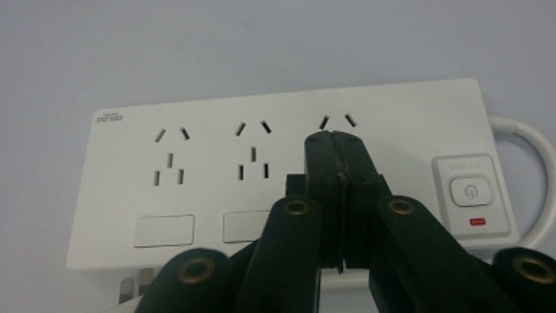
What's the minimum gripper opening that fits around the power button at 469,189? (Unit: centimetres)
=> 1.8 centimetres
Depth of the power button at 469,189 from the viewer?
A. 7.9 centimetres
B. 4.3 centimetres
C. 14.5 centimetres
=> C
